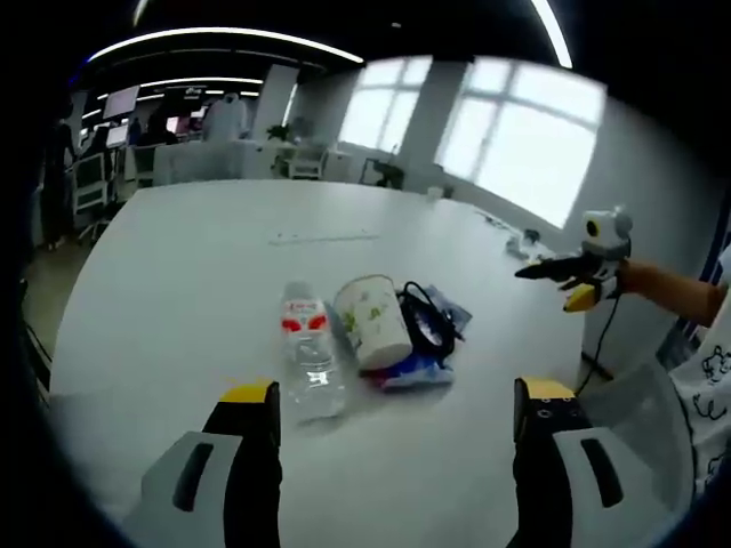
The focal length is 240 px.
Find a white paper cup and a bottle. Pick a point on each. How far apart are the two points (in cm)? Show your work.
White paper cup: pixel (367, 305), depth: about 23.1 cm
Bottle: pixel (305, 356), depth: about 19.4 cm
Difference across the image: about 6.6 cm
Depth difference = 23.1 - 19.4 = 3.7 cm
Distance = sqrt(difference across the image^2 + depth difference^2) = sqrt(6.6^2 + 3.7^2) = 7.6 cm
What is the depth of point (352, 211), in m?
0.744
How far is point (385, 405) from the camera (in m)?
0.226
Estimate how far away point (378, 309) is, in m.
0.227
